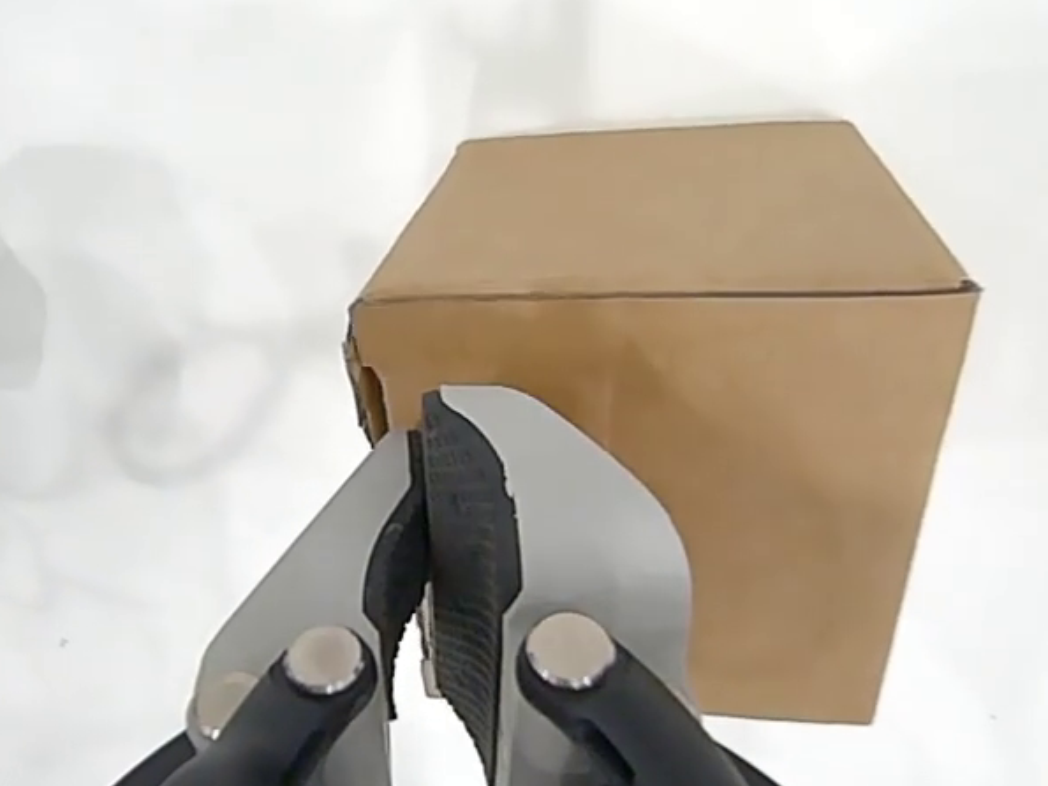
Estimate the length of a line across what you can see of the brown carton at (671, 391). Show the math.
Real size ≈ 8.3 cm
Opposite edges: (353, 311), (935, 458)
Apparent size = √((935 − 353)² + (458 − 311)²) = 600 px
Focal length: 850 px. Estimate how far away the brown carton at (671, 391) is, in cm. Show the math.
Distance from the camera = focal length × real size / apparent size = 850 × 8.3 / 600 = 11.8 cm
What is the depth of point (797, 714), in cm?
14.7
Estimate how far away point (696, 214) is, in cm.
13.0
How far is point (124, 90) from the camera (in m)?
0.192
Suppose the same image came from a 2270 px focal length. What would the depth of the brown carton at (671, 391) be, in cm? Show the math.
Distance from the camera = focal length × real size / apparent size = 2270 × 8.3 / 600 = 31.4 cm
